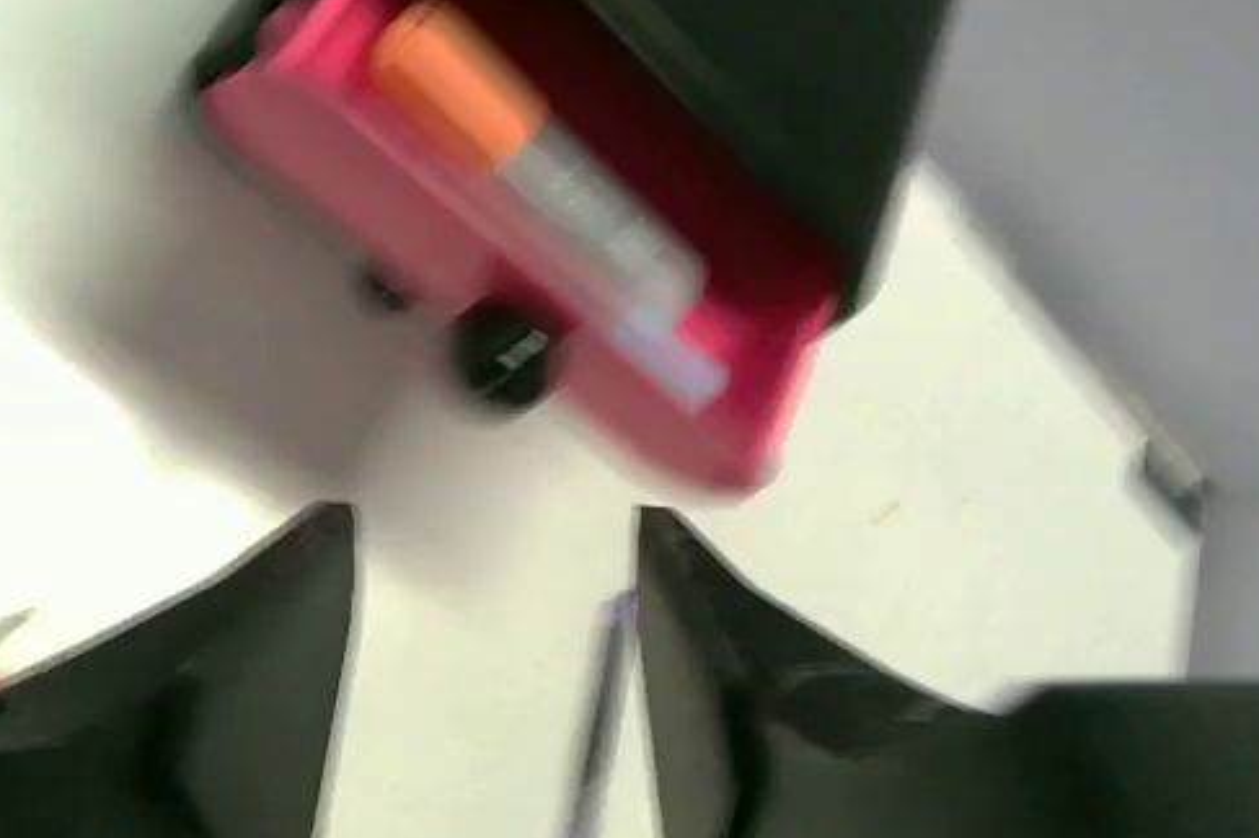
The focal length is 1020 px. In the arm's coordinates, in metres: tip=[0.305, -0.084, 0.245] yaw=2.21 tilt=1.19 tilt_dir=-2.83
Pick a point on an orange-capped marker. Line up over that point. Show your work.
Orange-capped marker: pixel (523, 171)
Going straight down, the gripper lands at: (71, 571)
Error right in the picture ~ 0.069 m
Error up in the picture ~ 0.104 m
Picture right, in the arm's axes = (cos(yaw), sin(yaw)) = (cos(2.21), sin(2.21)) = (-0.597, 0.803)
Picture up, in the arm's axes = (-sin(yaw), cos(yaw)) = (-0.803, -0.597)
Move = error right * picture right + error up * picture up = 0.069 * (-0.597, 0.803) + 0.104 * (-0.803, -0.597) = (-0.125, -0.007) m
New position = tip + move = (0.305, -0.084) + (-0.125, -0.007) = (0.180, -0.091) m
Length of the move = sqrt((-0.125)**2 + (-0.007)**2) = 0.125 m
Lined up before the move (within 0.02 m)? 0.125 >= 0.02, so no
